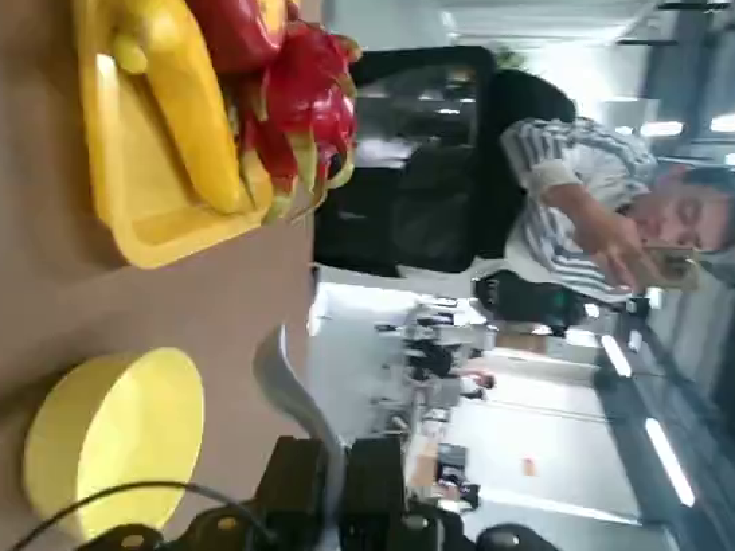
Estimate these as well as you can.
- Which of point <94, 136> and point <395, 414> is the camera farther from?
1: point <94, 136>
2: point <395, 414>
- 2: point <395, 414>
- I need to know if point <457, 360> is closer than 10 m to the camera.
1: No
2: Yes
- 2: Yes
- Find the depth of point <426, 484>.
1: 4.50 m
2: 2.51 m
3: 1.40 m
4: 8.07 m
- 2: 2.51 m
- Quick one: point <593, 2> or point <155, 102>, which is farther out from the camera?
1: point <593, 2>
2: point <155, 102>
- 1: point <593, 2>
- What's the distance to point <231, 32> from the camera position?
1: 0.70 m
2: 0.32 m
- 2: 0.32 m
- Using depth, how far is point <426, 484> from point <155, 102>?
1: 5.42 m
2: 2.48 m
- 2: 2.48 m
